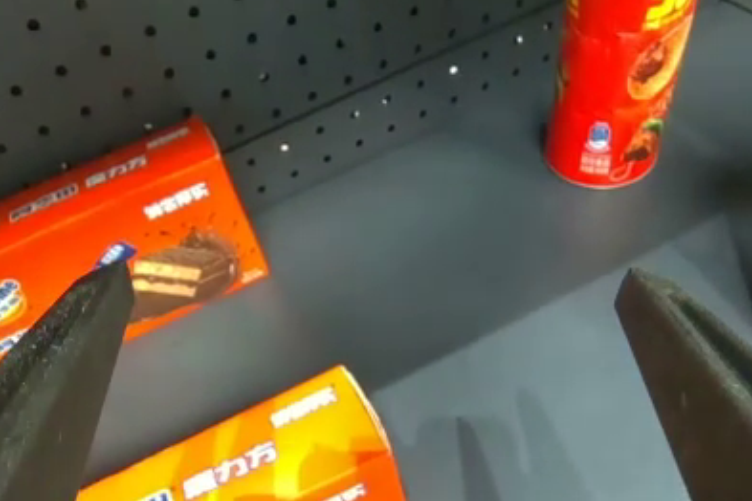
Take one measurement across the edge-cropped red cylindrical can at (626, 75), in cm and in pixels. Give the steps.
Real size ≈ 6.1 cm
Edges: (558, 66), (674, 82)
Size in the image = √((674 − 558)² + (82 − 66)²) = 117 px
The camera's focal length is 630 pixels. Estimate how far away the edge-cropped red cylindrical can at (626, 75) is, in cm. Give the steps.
Distance from the camera = focal length × real size / size in the image = 630 × 6.1 / 117 = 32.8 cm
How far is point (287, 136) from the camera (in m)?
0.411
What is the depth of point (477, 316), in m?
0.352
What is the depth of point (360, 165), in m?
0.450
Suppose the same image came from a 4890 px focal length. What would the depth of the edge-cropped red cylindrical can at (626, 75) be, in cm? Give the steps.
Distance from the camera = focal length × real size / size in the image = 4890 × 6.1 / 117 = 254.9 cm
